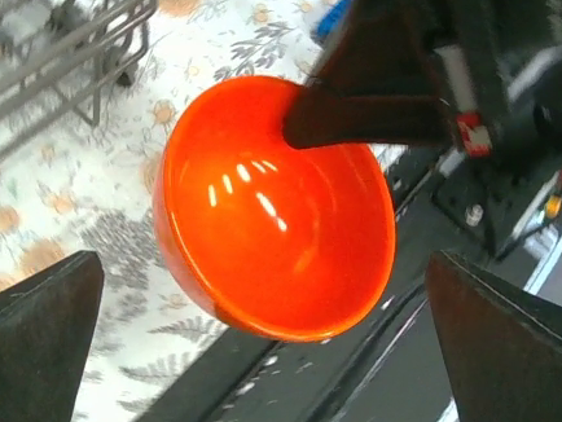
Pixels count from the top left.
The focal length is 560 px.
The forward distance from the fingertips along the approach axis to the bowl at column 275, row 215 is 3 inches.
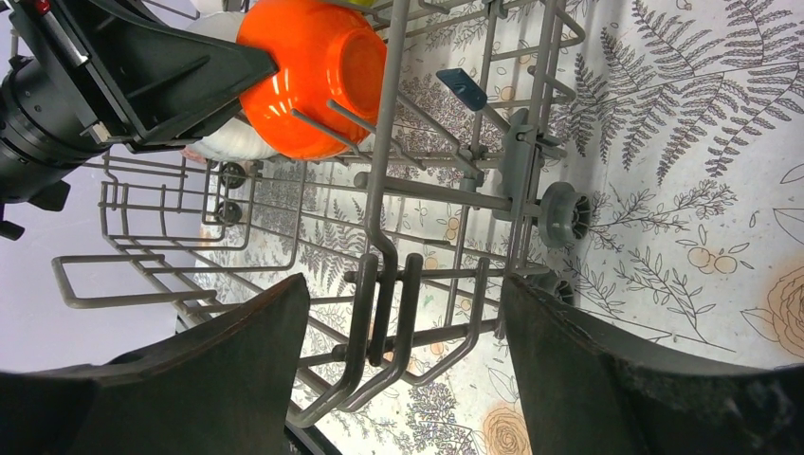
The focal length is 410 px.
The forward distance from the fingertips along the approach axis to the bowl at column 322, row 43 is 6 inches.
